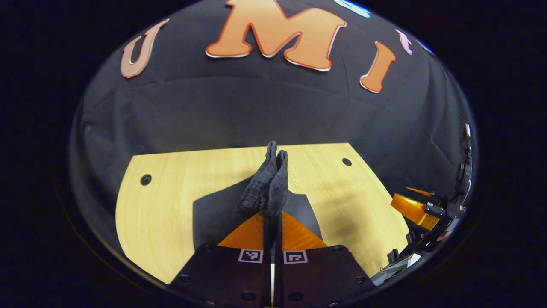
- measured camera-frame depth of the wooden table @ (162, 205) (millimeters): 316
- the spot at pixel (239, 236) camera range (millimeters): 89
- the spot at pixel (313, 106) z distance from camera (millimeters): 494
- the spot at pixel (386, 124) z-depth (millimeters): 576
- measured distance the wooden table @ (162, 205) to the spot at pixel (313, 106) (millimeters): 692
